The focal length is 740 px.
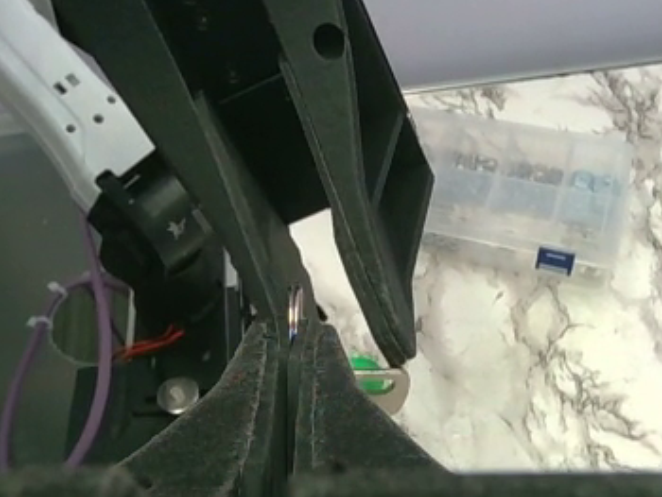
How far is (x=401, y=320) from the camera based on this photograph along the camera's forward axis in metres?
0.178

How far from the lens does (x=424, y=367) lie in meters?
0.534

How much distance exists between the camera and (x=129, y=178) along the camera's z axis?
0.469m

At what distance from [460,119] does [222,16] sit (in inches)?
18.28

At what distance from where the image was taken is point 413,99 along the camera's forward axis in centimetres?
74.8

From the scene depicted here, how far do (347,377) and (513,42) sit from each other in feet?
2.446

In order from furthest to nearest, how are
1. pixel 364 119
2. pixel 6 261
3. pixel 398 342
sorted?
1. pixel 6 261
2. pixel 364 119
3. pixel 398 342

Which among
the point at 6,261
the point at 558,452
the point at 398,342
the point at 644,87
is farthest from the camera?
the point at 644,87

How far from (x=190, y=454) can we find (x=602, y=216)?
52.9 centimetres

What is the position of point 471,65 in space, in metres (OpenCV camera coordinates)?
(0.153, -0.200, 0.805)

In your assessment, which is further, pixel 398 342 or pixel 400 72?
pixel 400 72

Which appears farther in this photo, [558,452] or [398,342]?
[558,452]

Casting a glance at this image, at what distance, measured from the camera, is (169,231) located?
0.476m

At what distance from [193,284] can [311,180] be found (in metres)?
0.320

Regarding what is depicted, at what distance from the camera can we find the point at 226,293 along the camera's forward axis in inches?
22.69

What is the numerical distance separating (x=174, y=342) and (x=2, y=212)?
0.247 m

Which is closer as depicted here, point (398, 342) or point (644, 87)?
point (398, 342)

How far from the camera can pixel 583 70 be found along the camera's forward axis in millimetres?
766

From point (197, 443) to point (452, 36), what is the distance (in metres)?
0.748

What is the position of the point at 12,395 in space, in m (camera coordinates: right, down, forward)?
(-0.233, 0.108, 0.539)

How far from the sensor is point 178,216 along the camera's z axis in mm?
481

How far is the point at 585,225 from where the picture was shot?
1.828ft

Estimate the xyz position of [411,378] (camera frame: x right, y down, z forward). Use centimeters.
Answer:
(5.7, 9.3, 52.9)
